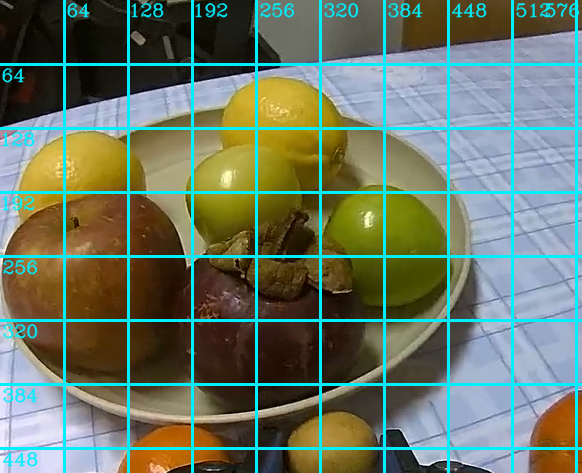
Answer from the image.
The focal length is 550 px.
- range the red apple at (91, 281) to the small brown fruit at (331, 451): 85 mm
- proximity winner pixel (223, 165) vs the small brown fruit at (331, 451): The small brown fruit at (331, 451)
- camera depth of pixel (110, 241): 162 mm
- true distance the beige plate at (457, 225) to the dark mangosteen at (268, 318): 103 mm
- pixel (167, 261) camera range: 172 mm
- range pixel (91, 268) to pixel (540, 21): 538 mm
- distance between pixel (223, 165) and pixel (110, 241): 64 mm
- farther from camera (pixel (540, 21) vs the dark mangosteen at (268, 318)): Pixel (540, 21)
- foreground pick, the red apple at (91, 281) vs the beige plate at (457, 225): The red apple
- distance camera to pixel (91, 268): 157 mm
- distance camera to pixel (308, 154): 233 mm
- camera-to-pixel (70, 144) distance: 215 mm
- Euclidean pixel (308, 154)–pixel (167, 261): 88 mm
